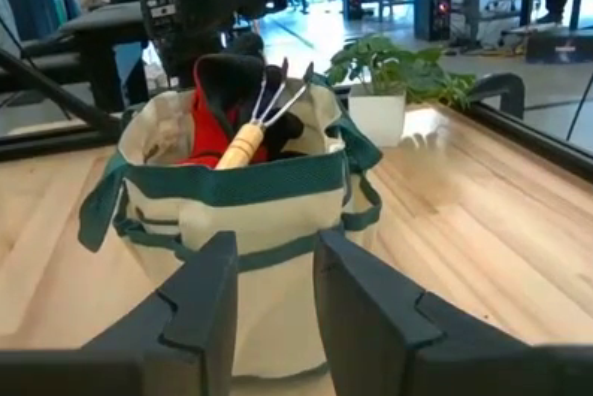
Find the left/right offset of the wooden handle @ (247, 141) relative to the tips of the gripper.
Answer: left: 0.2 cm
Sighting down the gripper, is the gardening bag @ (277, 200) within 2 cm of that line? (yes/no)
Answer: no
50 cm forward along the gripper axis — would that still leave it short of the wooden handle @ (247, 141)? (yes/no)
Answer: no
